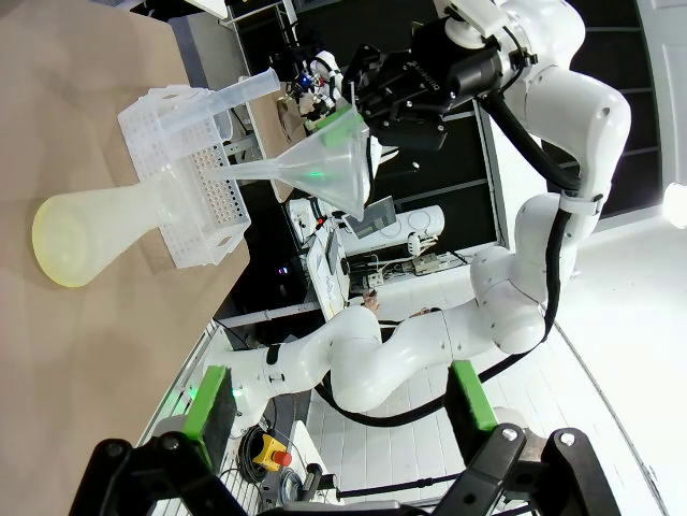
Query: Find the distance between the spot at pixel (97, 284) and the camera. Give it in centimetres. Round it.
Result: Depth: 40 cm.
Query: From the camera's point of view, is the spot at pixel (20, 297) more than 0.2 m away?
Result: Yes
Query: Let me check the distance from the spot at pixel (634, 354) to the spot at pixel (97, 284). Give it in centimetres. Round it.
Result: Around 378 cm.
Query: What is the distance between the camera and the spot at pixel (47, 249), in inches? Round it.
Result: Somewhere near 12 in.
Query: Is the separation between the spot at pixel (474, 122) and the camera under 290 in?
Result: Yes
